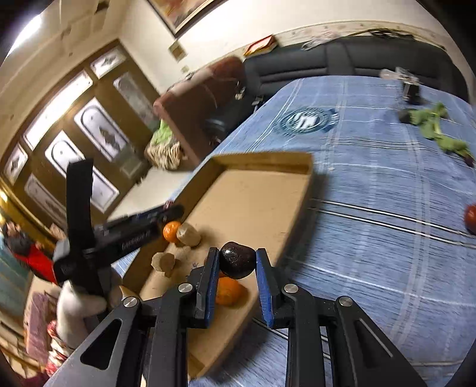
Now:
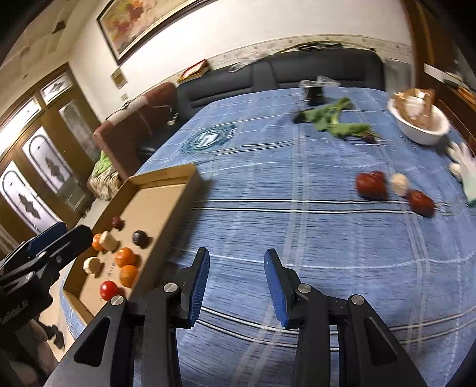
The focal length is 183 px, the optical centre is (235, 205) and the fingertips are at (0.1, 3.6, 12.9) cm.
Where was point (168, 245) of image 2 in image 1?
[284, 253]
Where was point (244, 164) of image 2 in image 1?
[364, 164]
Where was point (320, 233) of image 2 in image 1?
[437, 263]
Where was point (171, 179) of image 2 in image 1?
[273, 165]
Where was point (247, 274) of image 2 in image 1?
[376, 302]
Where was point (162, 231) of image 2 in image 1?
[289, 235]
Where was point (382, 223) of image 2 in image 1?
out of view
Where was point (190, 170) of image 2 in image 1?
[303, 159]
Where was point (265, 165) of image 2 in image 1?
[389, 171]
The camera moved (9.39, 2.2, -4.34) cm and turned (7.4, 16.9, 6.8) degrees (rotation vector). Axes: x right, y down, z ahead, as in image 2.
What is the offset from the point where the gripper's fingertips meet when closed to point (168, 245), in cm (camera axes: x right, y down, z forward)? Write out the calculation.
Same point in image 1: (284, 253)
Lens distortion: too large to triangulate
Depth by eye ≈ 23.3 cm
Right of the camera ≈ -9.0 cm
Down from the camera ≈ 5.4 cm
Offset = (right, down, depth) - fingertips = (-9.0, 5.4, 23.3) - (0.1, 3.6, 12.9) = (-9.1, 1.8, 10.4) cm
Between the fingers? no
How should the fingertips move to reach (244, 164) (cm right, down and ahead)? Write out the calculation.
Same point in image 1: (364, 164)
Lens distortion: too large to triangulate
Depth by eye ≈ 31.6 cm
Right of the camera = (x - centre x) × depth / focal length = (244 - 235) × 31.6 / 183 = 1.6 cm
Down from the camera = (y - centre y) × depth / focal length = (164 - 205) × 31.6 / 183 = -7.1 cm
Offset = (right, down, depth) - fingertips = (1.6, -7.1, 31.6) - (0.1, 3.6, 12.9) = (1.5, -10.7, 18.7) cm
Between the fingers? no
